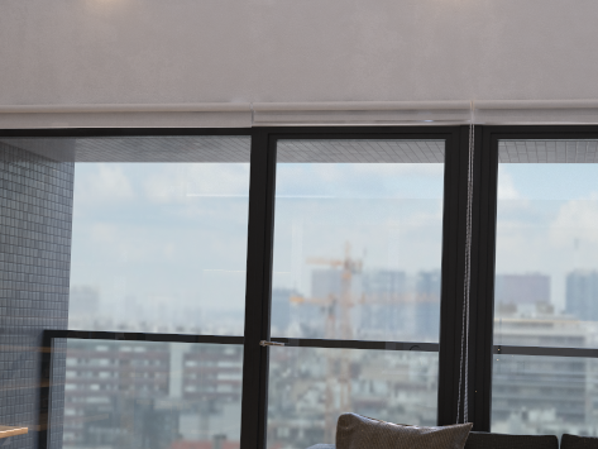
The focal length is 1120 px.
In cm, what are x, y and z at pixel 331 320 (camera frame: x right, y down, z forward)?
(16, 46, 530)

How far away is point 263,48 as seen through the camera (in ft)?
17.8

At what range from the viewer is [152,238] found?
18.1 ft

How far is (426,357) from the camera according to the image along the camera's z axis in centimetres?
518

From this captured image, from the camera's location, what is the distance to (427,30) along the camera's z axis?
525 cm

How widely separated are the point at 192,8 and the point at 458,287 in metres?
1.87

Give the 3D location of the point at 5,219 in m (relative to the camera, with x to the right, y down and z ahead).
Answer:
(-1.48, -0.02, 5.72)

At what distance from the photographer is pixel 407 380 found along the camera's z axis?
5191 millimetres

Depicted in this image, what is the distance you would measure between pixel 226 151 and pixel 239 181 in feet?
0.54

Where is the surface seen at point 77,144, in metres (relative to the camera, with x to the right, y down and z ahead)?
(-1.11, -0.40, 5.66)

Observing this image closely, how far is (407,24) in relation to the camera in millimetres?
5270

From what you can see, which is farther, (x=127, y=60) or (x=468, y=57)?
(x=127, y=60)

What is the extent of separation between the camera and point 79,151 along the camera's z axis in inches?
223

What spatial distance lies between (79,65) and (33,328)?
133cm

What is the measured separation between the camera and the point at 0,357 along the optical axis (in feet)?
18.5

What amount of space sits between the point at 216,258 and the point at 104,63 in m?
1.12

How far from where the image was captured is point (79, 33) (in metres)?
5.65

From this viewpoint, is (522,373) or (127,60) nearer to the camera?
(522,373)

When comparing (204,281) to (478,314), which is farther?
(204,281)

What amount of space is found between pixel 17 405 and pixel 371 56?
2.45 meters

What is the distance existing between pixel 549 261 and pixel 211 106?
1.75 meters
